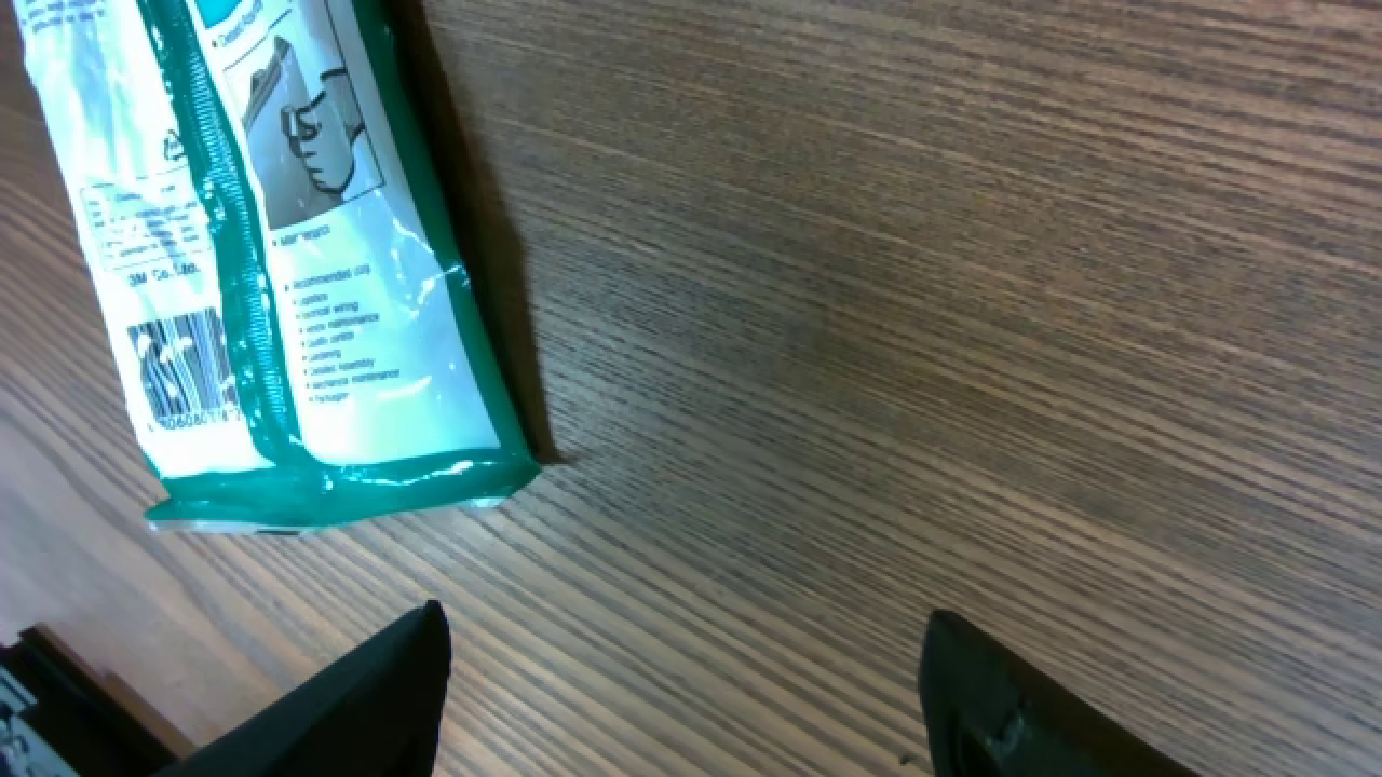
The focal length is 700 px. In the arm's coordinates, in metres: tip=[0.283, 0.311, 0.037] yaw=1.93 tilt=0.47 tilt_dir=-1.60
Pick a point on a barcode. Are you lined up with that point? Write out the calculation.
Barcode: at (180, 344)
Spot straight below the gripper: (792, 507)
Gap right in the picture ≈ -0.171 m
Gap up in the picture ≈ 0.020 m
Picture right, in the arm's axes = (cos(yaw), sin(yaw)) = (cos(1.93), sin(1.93)) = (-0.352, 0.936)
Picture up, in the arm's axes = (-sin(yaw), cos(yaw)) = (-0.936, -0.352)
Move = gap right × picture right + gap up × picture up = -0.171 × (-0.352, 0.936) + 0.020 × (-0.936, -0.352) = (0.041, -0.167) m
New position = tip + move = (0.283, 0.311) + (0.041, -0.167) = (0.324, 0.144) m
Length of the move = √(0.041² + (-0.167)²) = 0.172 m
Lined up (within 0.02 m)? 0.172 ≥ 0.02, so no
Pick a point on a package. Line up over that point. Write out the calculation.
Package: at (318, 402)
Spot straight below the gripper: (792, 507)
Gap right in the picture ≈ -0.121 m
Gap up in the picture ≈ 0.009 m
Picture right, in the arm's axes = (cos(yaw), sin(yaw)) = (cos(1.93), sin(1.93)) = (-0.352, 0.936)
Picture up, in the arm's axes = (-sin(yaw), cos(yaw)) = (-0.936, -0.352)
Move = gap right × picture right + gap up × picture up = -0.121 × (-0.352, 0.936) + 0.009 × (-0.936, -0.352) = (0.034, -0.116) m
New position = tip + move = (0.283, 0.311) + (0.034, -0.116) = (0.317, 0.195) m
Length of the move = √(0.034² + (-0.116)²) = 0.121 m
Already lined up (within 0.02 m)? 0.121 ≥ 0.02, so no
